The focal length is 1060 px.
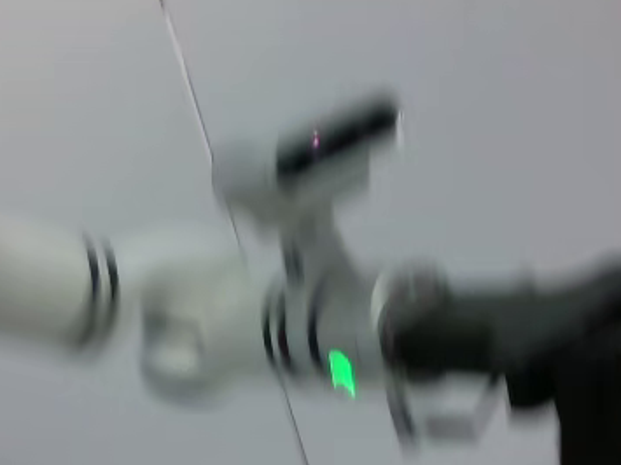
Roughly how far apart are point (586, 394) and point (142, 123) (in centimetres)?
55.9

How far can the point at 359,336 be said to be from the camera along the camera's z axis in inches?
18.59

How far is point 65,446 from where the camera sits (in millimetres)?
836

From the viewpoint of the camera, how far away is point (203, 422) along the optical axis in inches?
33.58

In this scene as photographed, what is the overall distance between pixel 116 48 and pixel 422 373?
19.39 inches

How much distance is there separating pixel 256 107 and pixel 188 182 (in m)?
0.083

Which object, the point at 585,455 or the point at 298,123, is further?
the point at 298,123

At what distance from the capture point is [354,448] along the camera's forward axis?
0.866 meters

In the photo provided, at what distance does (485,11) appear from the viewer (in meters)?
0.901

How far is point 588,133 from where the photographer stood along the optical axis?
911 mm

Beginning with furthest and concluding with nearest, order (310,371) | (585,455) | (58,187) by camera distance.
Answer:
1. (58,187)
2. (310,371)
3. (585,455)

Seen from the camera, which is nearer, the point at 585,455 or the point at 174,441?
the point at 585,455

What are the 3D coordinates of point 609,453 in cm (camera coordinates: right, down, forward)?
(9.8, 7.2, 34.7)

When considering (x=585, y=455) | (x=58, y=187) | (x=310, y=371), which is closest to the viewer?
(x=585, y=455)

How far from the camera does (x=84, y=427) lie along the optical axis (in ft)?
2.754

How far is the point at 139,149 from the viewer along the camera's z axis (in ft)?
2.787

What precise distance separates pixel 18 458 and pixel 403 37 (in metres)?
0.463

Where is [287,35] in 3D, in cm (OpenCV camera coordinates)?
(-1.9, -16.0, 87.2)

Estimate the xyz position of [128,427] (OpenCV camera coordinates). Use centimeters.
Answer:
(-14.6, 15.7, 84.4)

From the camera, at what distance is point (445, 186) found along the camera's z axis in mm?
889

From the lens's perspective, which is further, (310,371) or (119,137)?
(119,137)

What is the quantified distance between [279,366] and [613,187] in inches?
19.70

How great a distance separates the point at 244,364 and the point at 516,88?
0.475 metres
